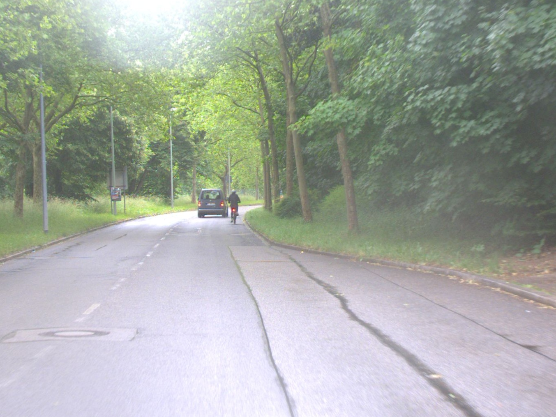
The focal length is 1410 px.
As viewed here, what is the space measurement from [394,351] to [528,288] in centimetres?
691

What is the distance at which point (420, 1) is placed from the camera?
94.8 ft

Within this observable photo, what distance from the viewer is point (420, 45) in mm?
26385

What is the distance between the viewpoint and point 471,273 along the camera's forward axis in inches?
966

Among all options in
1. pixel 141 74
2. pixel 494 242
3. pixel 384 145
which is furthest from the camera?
pixel 141 74

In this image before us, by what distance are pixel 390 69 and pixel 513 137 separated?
10.4 feet

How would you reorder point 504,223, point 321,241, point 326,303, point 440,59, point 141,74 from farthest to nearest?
1. point 141,74
2. point 321,241
3. point 504,223
4. point 440,59
5. point 326,303

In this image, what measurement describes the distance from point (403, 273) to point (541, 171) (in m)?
3.27

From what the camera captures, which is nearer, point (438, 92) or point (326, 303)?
point (326, 303)

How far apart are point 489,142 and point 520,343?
11.2 meters

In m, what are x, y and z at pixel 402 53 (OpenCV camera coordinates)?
(2.76, -3.43, 31.41)

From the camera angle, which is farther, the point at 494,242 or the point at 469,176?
the point at 494,242

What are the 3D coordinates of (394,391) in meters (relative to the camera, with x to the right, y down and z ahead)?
(0.92, 1.44, 11.13)

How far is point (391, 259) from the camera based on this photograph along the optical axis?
30325 millimetres

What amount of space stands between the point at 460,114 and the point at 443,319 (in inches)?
337

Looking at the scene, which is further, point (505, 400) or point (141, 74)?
point (141, 74)

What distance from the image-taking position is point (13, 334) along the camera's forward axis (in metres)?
15.6

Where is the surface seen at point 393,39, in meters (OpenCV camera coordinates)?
(2.65, -3.84, 32.28)

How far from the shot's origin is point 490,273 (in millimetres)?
23955

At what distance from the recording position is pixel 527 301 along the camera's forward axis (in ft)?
63.1

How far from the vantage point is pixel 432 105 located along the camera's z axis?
83.3 feet

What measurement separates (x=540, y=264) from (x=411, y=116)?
451 centimetres

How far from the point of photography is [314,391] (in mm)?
11039
